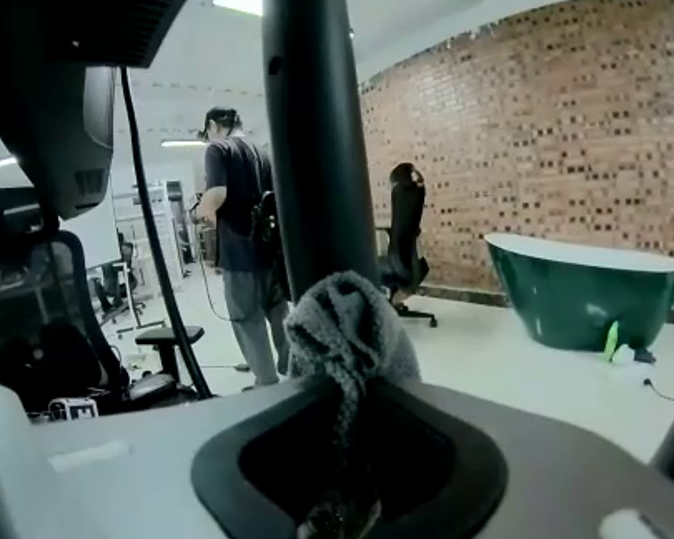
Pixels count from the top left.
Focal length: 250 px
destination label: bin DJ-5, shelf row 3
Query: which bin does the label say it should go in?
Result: bin DJ-5
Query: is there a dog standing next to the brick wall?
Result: no, there's no dog there
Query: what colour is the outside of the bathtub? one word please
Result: green
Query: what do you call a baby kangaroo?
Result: a joey
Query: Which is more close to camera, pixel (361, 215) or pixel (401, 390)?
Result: Pixel (401, 390)
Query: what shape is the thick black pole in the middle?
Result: it's a long, straight cylinder.
